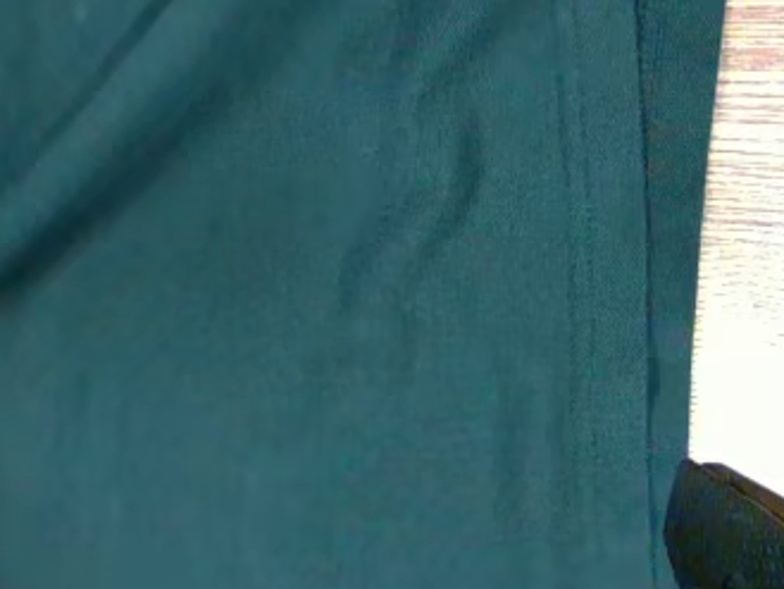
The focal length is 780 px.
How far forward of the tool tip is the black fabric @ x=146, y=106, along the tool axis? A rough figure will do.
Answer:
0.15 m
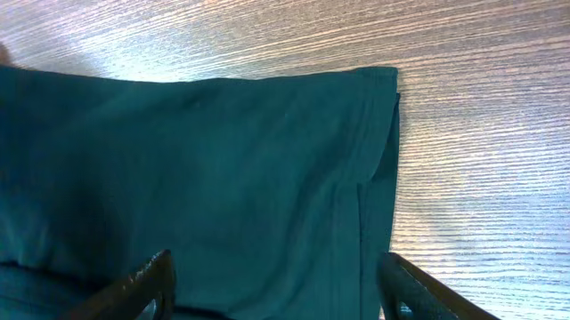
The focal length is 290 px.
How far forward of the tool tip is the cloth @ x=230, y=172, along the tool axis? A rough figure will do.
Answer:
0.13 m
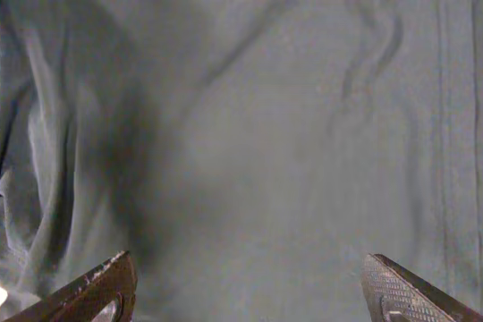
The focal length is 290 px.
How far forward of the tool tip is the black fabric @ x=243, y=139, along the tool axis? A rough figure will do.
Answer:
0.17 m
